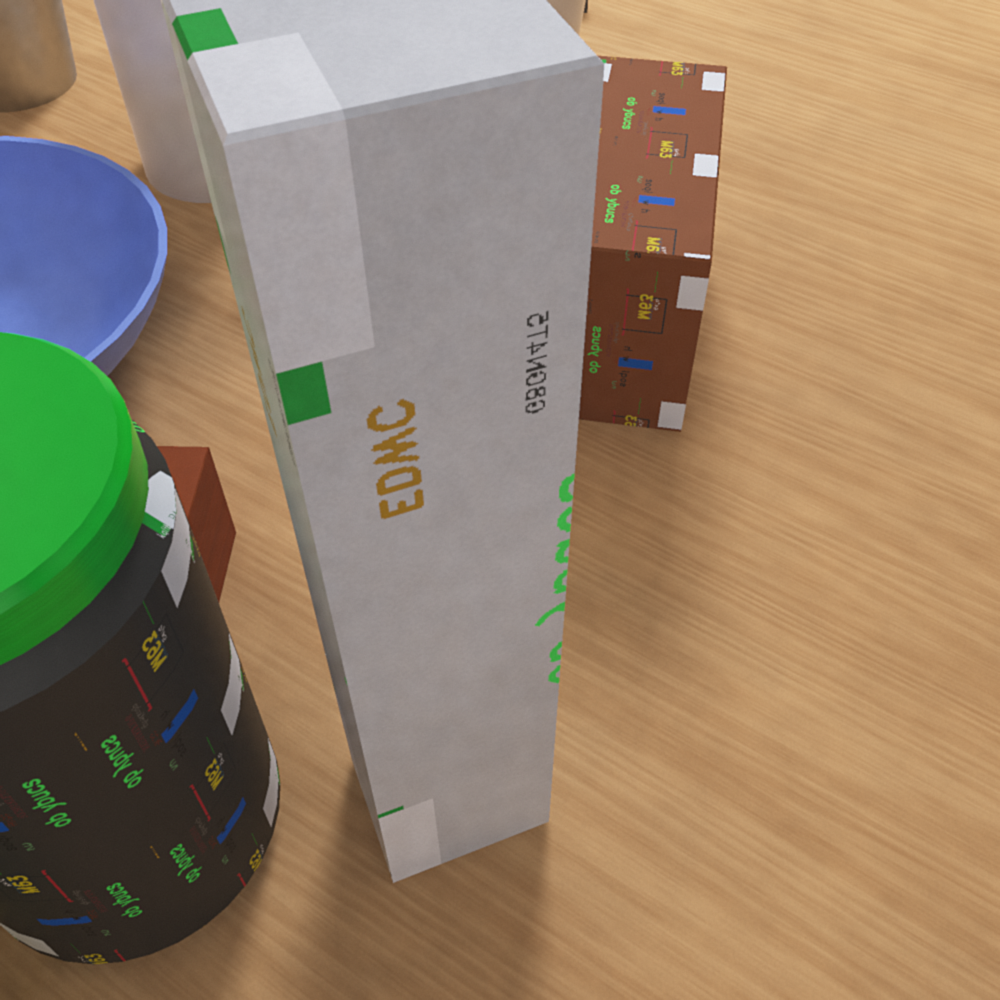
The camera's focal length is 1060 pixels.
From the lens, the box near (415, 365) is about 146 millimetres away.
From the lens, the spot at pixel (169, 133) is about 448 millimetres away.
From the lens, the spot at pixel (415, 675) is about 206 millimetres away.
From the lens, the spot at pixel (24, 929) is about 245 millimetres away.
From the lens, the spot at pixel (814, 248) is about 450 millimetres away.
